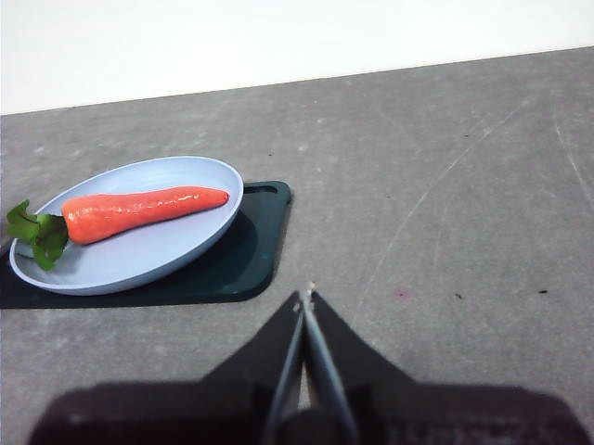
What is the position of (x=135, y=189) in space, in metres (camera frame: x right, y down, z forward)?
(-0.171, -0.032, 0.425)

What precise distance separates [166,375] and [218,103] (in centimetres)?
50.9

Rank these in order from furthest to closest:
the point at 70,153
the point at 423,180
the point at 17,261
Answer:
the point at 70,153 → the point at 423,180 → the point at 17,261

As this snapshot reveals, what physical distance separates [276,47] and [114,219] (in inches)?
17.49

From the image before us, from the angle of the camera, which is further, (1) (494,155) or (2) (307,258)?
(1) (494,155)

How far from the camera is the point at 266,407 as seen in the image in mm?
70

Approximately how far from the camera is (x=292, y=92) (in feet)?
2.184

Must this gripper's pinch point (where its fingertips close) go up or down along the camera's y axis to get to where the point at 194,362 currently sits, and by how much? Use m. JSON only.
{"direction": "down", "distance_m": 0.059}

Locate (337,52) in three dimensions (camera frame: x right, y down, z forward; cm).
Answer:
(5.3, -27.4, 67.8)

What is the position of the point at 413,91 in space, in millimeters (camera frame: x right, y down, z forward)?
(153, -182, 588)

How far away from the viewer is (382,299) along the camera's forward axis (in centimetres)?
28.1

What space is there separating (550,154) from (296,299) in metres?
0.372

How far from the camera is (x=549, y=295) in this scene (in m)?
0.263

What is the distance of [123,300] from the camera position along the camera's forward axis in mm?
312

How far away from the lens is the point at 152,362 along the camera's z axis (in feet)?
0.876

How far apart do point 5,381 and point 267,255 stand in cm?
19.0

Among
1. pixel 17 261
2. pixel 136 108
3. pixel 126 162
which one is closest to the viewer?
pixel 17 261

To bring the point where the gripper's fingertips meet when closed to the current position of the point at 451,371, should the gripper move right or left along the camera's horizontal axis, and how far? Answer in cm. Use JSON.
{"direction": "right", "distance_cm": 8.0}

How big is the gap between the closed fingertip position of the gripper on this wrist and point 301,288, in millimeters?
179

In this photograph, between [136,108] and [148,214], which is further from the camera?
[136,108]

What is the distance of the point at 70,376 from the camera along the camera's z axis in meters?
0.266

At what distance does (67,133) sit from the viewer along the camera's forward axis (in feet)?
2.150

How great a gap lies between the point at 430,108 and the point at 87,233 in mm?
412

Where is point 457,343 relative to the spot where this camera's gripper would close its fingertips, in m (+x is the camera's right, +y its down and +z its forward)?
(0.088, 0.042, 0.122)

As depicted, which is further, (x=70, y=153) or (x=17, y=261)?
(x=70, y=153)

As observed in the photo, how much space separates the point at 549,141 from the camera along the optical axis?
0.416m

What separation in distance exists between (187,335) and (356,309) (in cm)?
11.5
